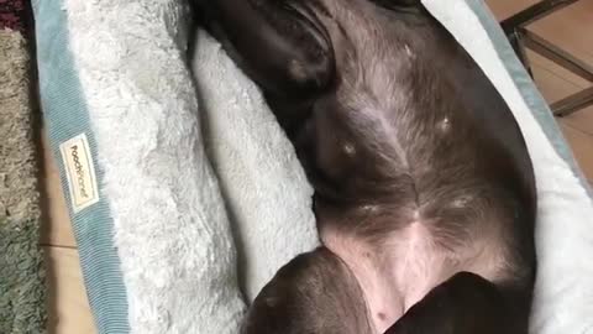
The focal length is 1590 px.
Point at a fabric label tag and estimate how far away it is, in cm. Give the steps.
Pixel: (79, 172)
Edge pixels: (74, 137), (84, 208)
Apparent size = sqrt((84 - 74)**2 + (208 - 137)**2) = 72 px
Physical size ~ 7.2 cm
Depth = focal length * physical size / apparent size = 1590 * 7.2 / 72 = 159.0 cm
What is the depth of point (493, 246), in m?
1.59
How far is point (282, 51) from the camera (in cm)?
163.4
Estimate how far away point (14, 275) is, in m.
1.63
